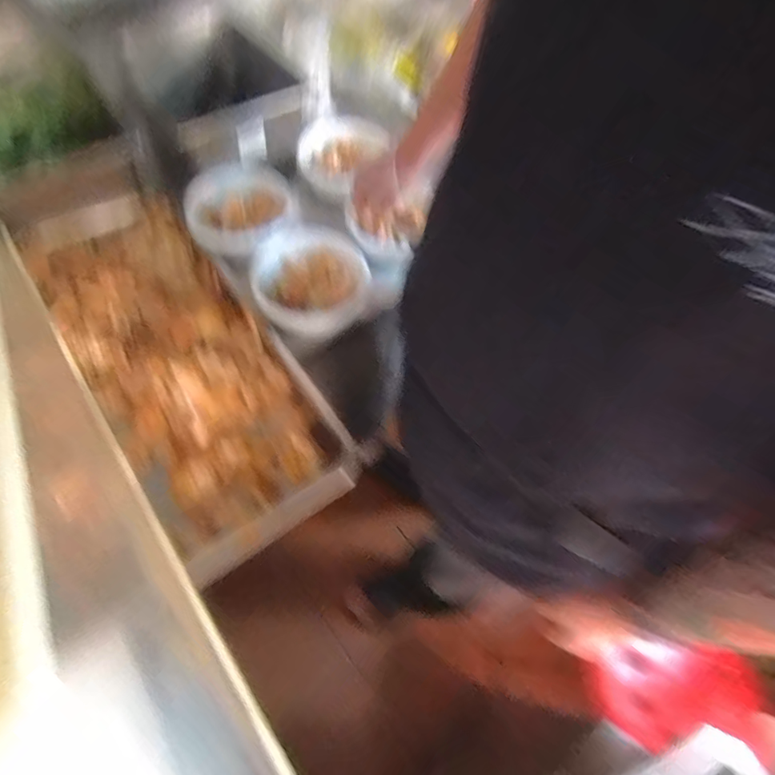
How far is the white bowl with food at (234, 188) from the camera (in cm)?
77.3
